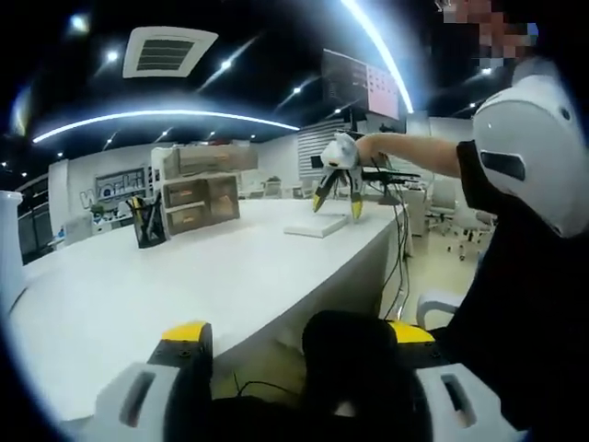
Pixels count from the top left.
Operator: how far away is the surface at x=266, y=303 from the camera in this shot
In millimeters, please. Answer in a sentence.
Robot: I'd estimate 167 millimetres.
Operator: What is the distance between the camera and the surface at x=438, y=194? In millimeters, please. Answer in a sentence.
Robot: The surface at x=438, y=194 sits about 3448 millimetres away.
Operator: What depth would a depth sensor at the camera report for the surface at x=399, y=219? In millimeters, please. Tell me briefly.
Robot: 545 millimetres from the camera.
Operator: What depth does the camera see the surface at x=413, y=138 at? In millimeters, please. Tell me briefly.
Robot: Depth: 376 millimetres.
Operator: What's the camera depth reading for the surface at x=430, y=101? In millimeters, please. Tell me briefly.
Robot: Maybe 2819 millimetres.
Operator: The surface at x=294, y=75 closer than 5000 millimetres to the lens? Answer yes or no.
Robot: Yes
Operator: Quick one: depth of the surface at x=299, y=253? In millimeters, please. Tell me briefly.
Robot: Estimated at 283 millimetres.
